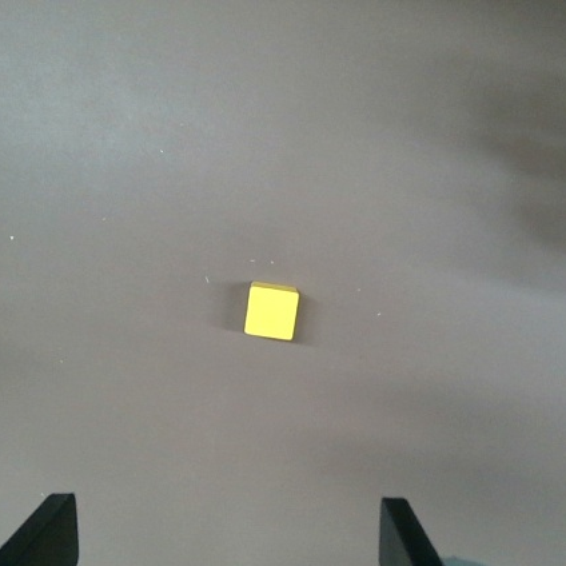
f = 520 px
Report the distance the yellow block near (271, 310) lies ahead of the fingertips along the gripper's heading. Around 36.3 centimeters forward.
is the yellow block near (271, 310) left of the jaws nope
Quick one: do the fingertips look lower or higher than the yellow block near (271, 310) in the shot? The fingertips are lower in the shot.
